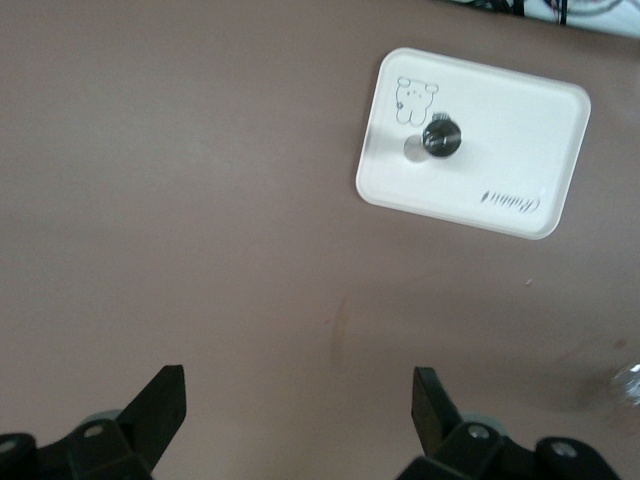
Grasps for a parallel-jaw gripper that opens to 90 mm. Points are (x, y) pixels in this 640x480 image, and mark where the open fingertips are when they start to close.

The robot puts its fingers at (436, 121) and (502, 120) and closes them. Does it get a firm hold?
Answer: No

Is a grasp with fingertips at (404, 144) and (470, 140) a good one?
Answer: Yes

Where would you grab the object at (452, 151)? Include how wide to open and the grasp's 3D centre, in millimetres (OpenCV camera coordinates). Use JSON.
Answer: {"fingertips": [[427, 116], [448, 165]], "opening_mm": 69, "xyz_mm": [149, -134, 502]}

